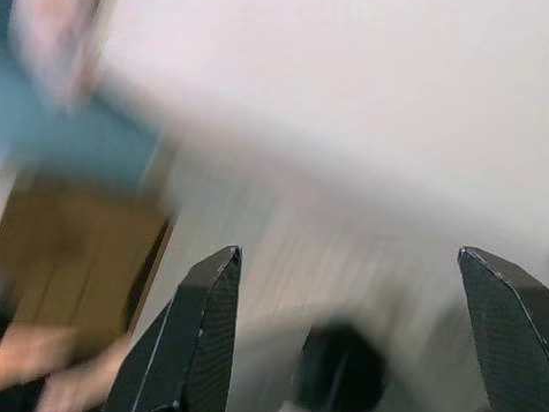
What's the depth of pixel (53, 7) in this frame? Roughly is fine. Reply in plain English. The camera is 0.93 m from pixel (53, 7).
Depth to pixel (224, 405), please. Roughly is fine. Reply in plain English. Depth: 0.09 m.
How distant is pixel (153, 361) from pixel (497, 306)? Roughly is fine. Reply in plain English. Around 0.06 m.
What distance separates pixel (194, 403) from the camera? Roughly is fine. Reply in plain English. 0.07 m.
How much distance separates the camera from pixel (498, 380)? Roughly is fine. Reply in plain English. 0.09 m.
